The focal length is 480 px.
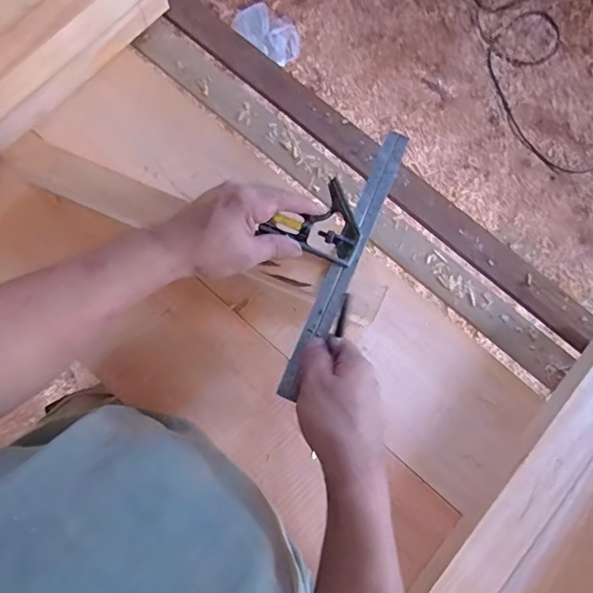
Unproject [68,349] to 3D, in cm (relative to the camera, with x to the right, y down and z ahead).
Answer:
(-18.2, 4.2, 38.5)

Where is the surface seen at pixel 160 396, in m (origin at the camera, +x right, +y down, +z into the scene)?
(-0.145, 0.107, 0.516)

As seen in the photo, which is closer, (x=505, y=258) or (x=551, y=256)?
(x=505, y=258)

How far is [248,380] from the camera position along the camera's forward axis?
20.55 inches

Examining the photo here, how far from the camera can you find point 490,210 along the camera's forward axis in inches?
56.16

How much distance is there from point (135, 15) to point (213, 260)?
0.341 m

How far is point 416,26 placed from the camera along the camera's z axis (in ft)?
4.986

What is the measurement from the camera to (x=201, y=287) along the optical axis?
52.7 cm

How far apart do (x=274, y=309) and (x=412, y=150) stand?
1.100m

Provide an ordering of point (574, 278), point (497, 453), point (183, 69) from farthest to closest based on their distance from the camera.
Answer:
1. point (574, 278)
2. point (183, 69)
3. point (497, 453)

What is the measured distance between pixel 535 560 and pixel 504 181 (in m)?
1.196

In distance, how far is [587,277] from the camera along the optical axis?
4.516 feet

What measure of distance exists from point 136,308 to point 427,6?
1484 mm

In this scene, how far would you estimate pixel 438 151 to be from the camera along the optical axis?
145.8cm

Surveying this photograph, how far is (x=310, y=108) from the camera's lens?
0.586 metres

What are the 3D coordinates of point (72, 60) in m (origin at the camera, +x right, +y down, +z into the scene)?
(-0.250, -0.264, 0.540)

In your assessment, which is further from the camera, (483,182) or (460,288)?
(483,182)

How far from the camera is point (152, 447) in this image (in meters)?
0.391

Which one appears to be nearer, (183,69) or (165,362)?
(165,362)

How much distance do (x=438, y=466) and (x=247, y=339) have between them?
0.802ft

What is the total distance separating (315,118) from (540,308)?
344 millimetres

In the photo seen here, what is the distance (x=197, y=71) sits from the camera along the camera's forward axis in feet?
1.941

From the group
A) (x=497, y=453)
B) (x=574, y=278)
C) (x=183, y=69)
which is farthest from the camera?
(x=574, y=278)
